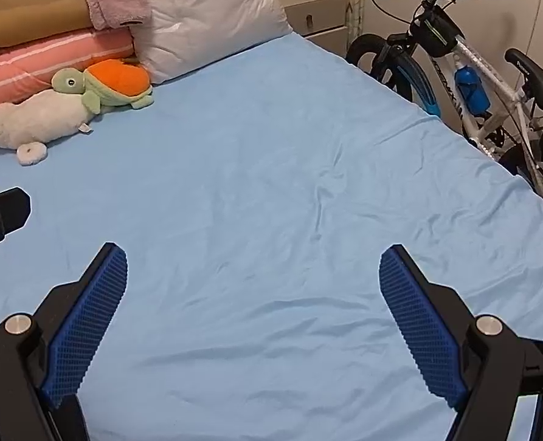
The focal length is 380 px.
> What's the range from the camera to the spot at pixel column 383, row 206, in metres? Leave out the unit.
0.647
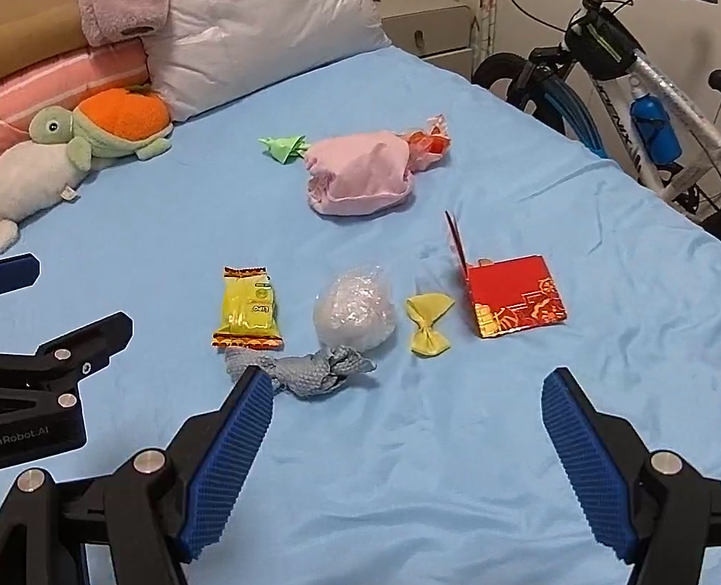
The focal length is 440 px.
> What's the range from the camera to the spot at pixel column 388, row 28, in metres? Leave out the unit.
1.142
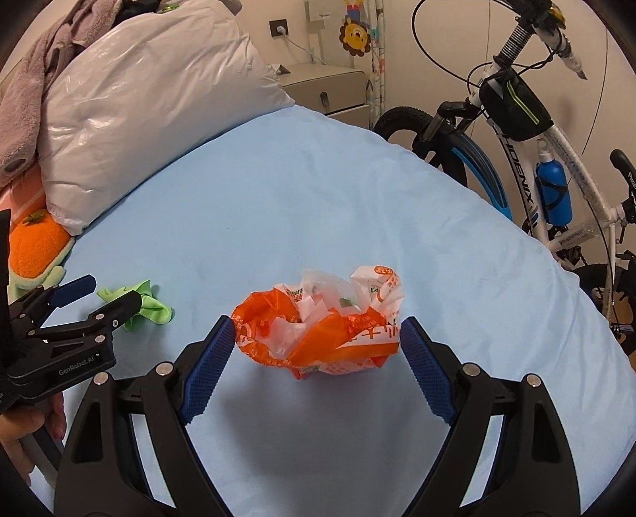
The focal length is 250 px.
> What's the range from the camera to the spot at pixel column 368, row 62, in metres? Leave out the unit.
0.751
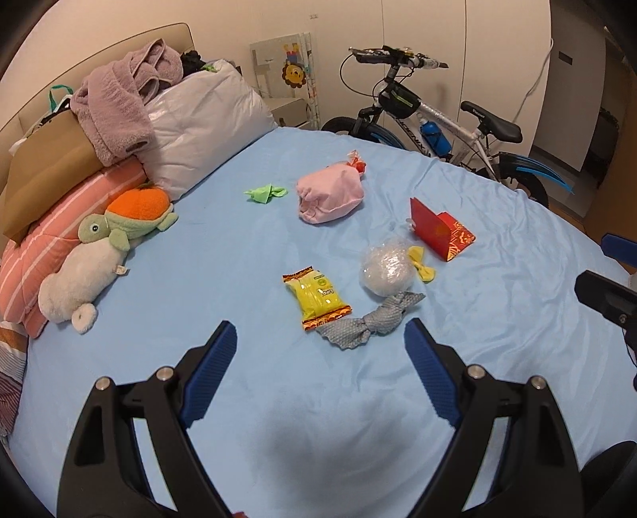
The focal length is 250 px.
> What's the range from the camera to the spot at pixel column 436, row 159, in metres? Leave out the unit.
0.579
